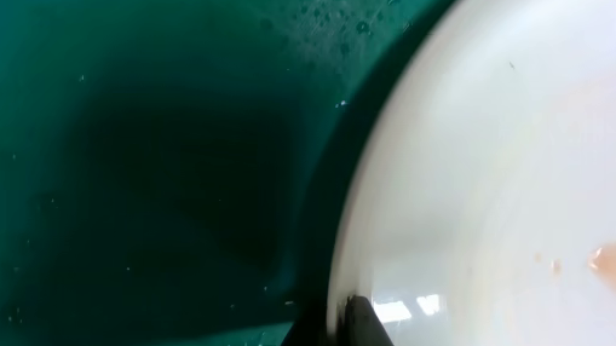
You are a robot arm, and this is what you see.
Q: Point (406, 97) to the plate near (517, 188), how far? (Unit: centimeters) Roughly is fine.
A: About 4 centimeters.
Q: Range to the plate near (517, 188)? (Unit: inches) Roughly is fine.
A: About 4 inches.
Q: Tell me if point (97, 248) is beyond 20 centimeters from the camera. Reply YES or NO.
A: NO.
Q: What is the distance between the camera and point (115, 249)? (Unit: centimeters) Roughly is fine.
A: About 9 centimeters.
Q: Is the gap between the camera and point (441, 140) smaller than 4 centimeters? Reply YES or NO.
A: NO.
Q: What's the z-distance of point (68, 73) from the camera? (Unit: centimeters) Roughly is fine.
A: About 9 centimeters.
